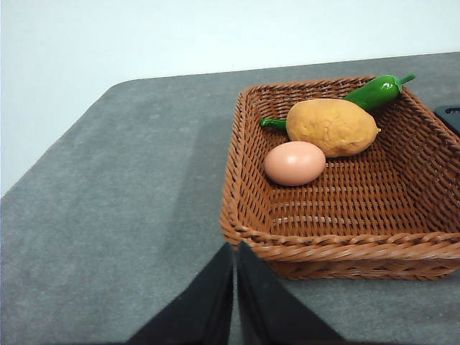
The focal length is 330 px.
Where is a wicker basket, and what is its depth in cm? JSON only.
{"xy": [338, 248], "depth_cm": 19.2}
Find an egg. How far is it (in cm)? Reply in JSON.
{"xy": [294, 162], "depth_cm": 30.3}
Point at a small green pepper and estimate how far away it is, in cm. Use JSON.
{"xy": [374, 93], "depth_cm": 36.9}
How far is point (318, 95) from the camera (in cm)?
42.8
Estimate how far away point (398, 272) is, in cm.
23.0
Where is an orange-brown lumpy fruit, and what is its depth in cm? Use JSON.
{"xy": [332, 127], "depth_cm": 32.6}
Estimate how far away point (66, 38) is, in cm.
67.5
